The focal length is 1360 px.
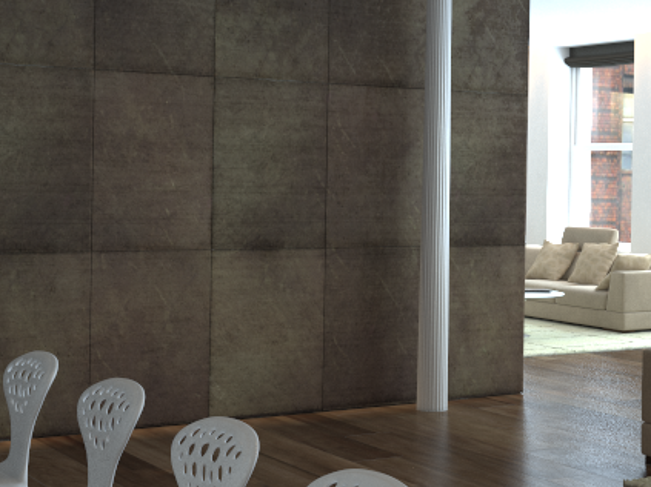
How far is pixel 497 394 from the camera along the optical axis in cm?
904

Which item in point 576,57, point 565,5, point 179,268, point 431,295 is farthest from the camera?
point 576,57

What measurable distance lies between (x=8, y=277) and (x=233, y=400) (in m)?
1.53

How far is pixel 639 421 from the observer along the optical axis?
319 inches

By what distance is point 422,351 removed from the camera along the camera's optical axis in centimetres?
844

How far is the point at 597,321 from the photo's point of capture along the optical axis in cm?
1285

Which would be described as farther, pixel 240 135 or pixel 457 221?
pixel 457 221

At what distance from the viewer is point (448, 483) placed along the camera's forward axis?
6.47 m

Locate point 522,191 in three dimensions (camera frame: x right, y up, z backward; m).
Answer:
(1.32, 0.35, -9.05)

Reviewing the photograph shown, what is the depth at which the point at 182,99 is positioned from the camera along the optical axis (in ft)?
25.7

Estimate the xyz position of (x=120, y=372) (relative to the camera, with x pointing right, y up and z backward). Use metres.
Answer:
(-1.13, -0.72, -7.74)

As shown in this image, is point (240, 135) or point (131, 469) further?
point (240, 135)

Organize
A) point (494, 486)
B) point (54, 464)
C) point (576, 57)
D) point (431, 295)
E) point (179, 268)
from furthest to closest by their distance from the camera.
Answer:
1. point (576, 57)
2. point (431, 295)
3. point (179, 268)
4. point (54, 464)
5. point (494, 486)

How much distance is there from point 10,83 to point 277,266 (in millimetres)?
1899

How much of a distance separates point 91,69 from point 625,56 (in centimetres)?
872

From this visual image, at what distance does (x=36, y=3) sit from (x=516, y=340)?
3.82 m

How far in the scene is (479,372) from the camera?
8950 millimetres

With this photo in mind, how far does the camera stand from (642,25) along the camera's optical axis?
43.8 feet

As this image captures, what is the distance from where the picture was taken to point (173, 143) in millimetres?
7811

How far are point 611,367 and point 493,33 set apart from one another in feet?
9.87

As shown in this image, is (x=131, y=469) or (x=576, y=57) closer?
(x=131, y=469)

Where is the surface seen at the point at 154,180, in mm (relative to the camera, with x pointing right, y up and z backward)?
(-958, 358, -7769)

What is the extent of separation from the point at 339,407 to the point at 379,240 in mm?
1062
